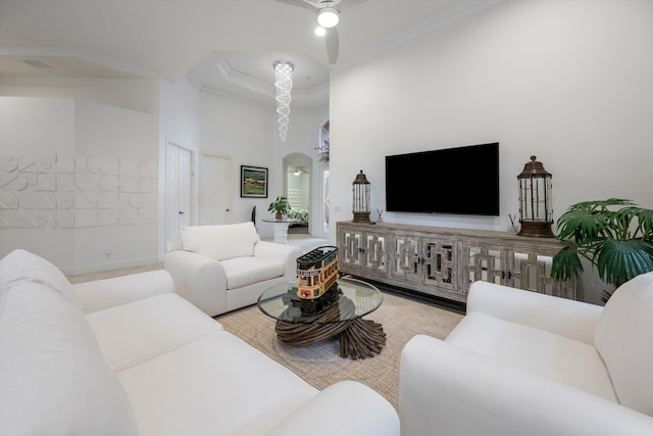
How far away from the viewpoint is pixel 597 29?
7.91 ft

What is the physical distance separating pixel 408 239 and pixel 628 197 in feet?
5.97

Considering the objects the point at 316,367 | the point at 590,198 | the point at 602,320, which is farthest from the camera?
the point at 590,198

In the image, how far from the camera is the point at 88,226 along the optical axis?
4.20 m

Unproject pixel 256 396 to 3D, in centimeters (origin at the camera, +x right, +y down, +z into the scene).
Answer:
(-24, 61, 94)

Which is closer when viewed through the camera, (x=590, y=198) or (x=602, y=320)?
(x=602, y=320)

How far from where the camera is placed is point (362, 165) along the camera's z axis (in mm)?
4105

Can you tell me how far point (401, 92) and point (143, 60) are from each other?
3.99 meters

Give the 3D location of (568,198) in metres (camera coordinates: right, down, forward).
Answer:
(2.25, -0.18, 2.57)

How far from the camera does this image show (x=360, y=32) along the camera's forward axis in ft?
11.7

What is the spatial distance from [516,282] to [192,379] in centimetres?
262

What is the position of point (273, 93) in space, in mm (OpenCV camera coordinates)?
(-1218, -2885, 6418)

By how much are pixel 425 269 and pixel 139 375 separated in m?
2.60

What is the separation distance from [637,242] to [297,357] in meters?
2.25

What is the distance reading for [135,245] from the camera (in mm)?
4625

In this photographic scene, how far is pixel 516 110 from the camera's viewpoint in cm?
282

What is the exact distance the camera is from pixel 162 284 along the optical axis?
75.7 inches

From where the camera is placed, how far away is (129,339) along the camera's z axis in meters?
1.30

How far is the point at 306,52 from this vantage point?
411 cm

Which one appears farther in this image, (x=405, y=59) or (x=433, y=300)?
(x=405, y=59)

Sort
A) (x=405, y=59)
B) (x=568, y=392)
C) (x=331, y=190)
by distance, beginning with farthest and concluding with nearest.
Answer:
(x=331, y=190) > (x=405, y=59) > (x=568, y=392)

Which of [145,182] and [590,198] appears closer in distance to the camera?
[590,198]

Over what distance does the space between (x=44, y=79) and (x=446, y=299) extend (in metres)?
6.96
